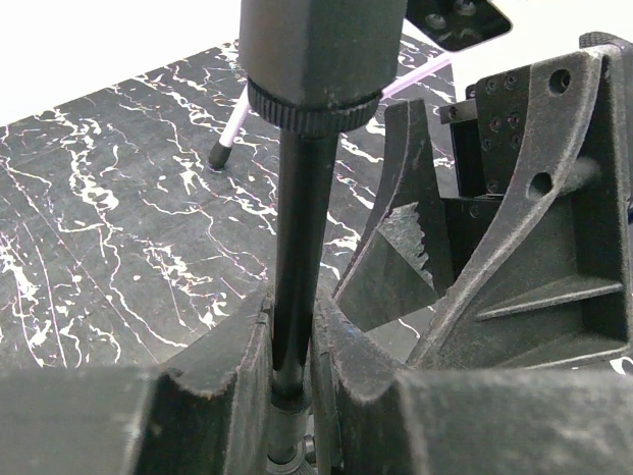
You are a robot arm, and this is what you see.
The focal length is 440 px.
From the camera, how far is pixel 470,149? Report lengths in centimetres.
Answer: 21.1 centimetres
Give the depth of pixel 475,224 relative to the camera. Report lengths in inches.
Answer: 8.0 inches
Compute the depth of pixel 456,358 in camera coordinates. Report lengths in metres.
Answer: 0.142 metres
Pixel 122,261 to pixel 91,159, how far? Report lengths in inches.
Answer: 5.9 inches
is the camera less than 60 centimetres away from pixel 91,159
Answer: yep
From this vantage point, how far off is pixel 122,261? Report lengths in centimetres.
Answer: 37.0 centimetres
